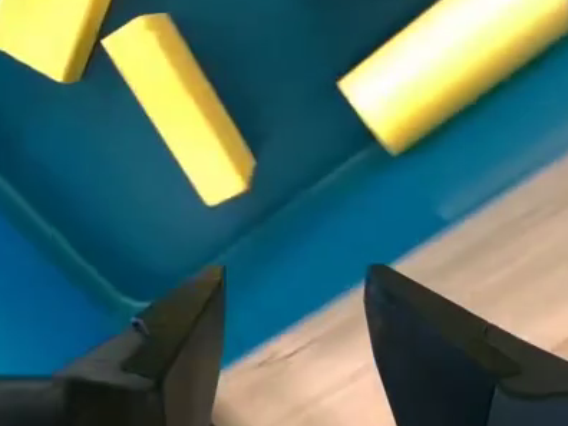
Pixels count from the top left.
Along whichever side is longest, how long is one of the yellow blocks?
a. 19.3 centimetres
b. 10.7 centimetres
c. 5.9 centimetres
c. 5.9 centimetres
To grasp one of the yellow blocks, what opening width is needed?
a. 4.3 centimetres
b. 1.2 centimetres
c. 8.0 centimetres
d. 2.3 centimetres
d. 2.3 centimetres
